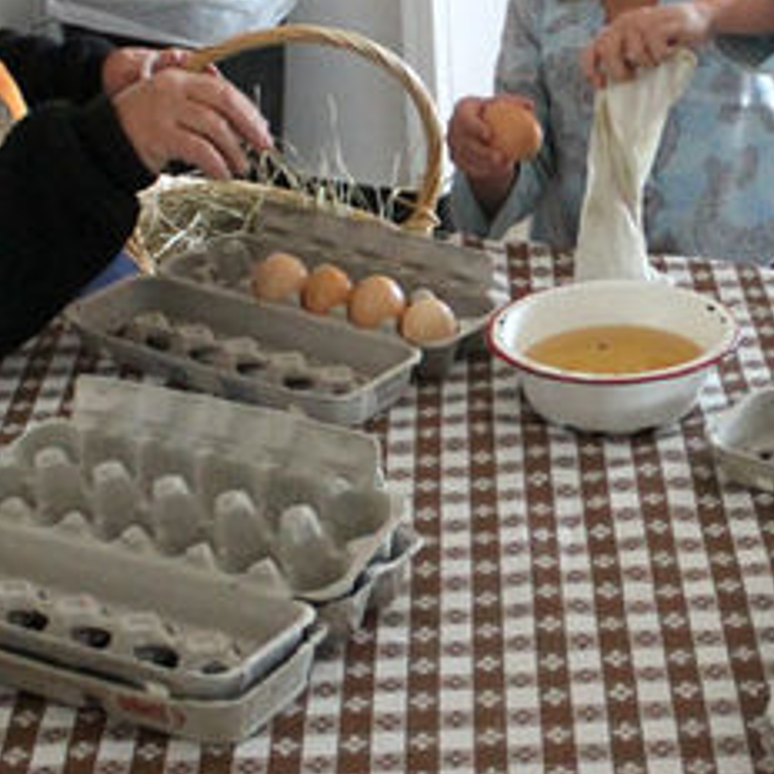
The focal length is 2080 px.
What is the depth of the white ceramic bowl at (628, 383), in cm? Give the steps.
Edge pixels: (490, 346), (736, 332)
True size ≈ 19.2 cm
Size in the image = sqrt((736 - 490)^2 + (346 - 332)^2) = 246 px
Distance = focal length * true size / size in the image = 2080 * 19.2 / 246 = 162.3 cm
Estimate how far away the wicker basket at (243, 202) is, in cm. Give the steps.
Edge pixels: (147, 190), (442, 190)
True size ≈ 26.9 cm
Size in the image = 442 - 147 = 295 px
Distance = focal length * true size / size in the image = 2080 * 26.9 / 295 = 189.7 cm
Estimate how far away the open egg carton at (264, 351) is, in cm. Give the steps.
Edge pixels: (74, 306), (406, 391)
True size ≈ 27.7 cm
Size in the image = sqrt((406 - 74)^2 + (391 - 306)^2) = 343 px
Distance = focal length * true size / size in the image = 2080 * 27.7 / 343 = 168.0 cm
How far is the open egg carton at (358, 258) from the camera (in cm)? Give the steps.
Edge pixels: (212, 235), (479, 343)
True size ≈ 25.2 cm
Size in the image = sqrt((479 - 212)^2 + (343 - 235)^2) = 288 px
Distance = focal length * true size / size in the image = 2080 * 25.2 / 288 = 182.0 cm
